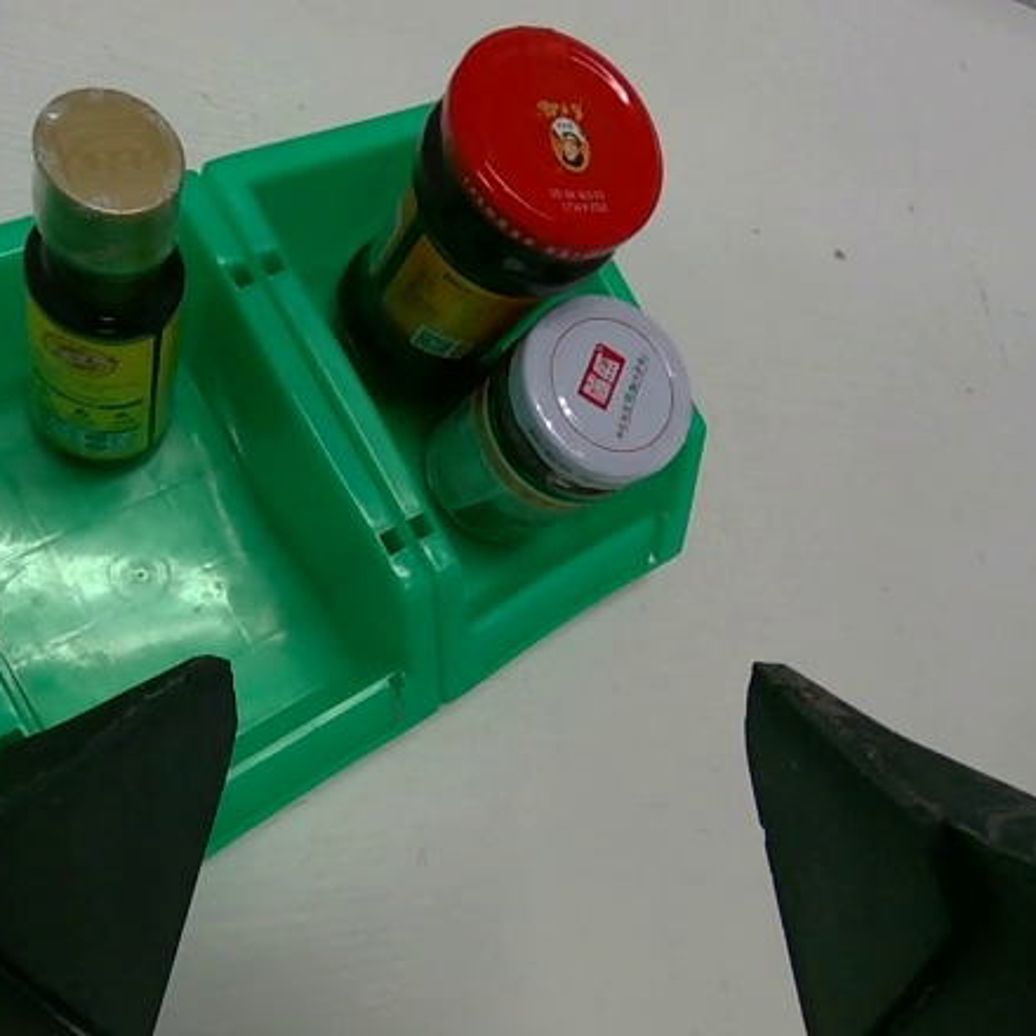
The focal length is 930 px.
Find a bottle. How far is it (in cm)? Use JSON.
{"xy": [104, 271], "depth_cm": 19.8}
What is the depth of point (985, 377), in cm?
52.4
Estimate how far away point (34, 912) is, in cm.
9.0
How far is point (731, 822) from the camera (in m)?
0.395
